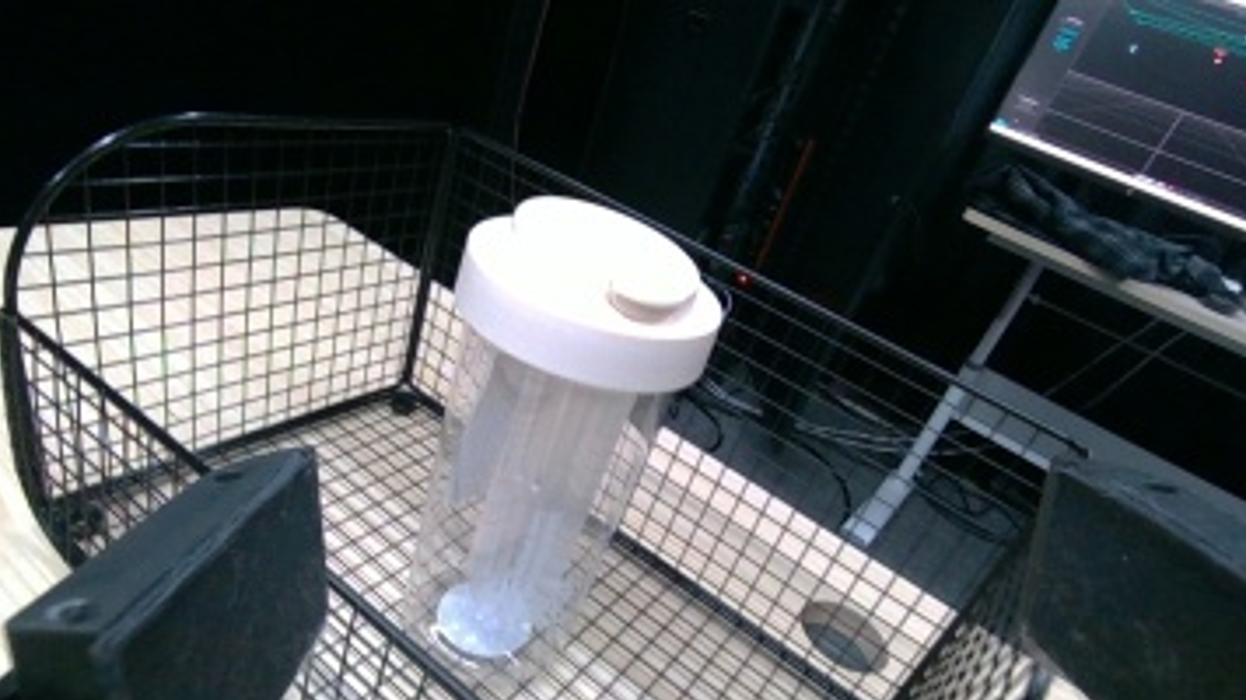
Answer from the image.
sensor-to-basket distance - 361 millimetres
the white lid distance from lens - 217 millimetres
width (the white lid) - 78 millimetres
